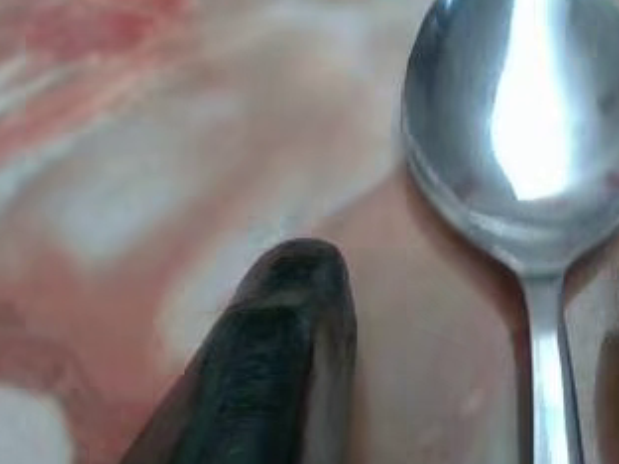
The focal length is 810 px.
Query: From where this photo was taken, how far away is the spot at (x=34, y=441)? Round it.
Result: I'd estimate 0.11 m.
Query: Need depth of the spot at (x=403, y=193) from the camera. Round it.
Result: It's 0.13 m away.
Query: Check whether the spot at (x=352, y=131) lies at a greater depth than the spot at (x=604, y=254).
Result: yes
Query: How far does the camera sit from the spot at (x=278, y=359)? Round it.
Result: Depth: 0.08 m.
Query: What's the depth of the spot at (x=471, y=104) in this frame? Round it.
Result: Estimated at 0.13 m.
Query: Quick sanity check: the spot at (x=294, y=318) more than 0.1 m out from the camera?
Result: no
